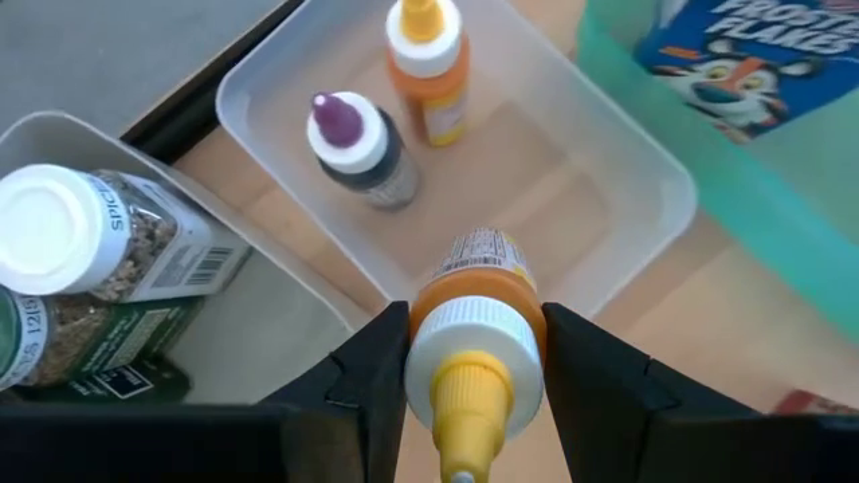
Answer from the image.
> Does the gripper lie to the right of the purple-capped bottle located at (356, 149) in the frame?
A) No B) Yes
B) Yes
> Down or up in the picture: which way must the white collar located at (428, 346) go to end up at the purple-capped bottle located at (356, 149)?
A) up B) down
A) up
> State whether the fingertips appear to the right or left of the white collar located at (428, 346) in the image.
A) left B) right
B) right
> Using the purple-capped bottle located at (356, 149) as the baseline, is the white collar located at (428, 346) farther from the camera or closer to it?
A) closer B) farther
A) closer
